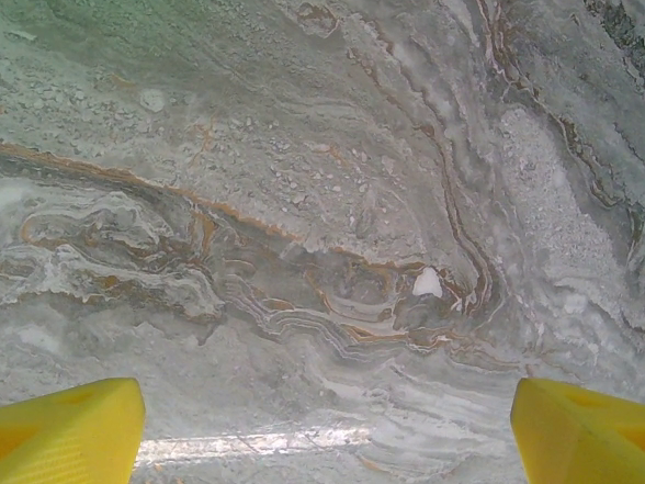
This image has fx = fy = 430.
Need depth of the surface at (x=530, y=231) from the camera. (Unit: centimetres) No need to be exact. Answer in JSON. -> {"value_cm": 29}
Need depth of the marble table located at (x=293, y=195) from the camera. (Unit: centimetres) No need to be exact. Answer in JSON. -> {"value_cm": 22}
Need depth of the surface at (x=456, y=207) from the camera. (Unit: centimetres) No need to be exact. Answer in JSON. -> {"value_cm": 26}
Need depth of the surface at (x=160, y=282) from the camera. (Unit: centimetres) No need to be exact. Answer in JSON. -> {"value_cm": 20}
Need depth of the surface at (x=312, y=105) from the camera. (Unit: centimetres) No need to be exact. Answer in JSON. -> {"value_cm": 22}
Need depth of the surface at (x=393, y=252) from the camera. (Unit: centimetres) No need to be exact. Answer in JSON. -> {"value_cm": 25}
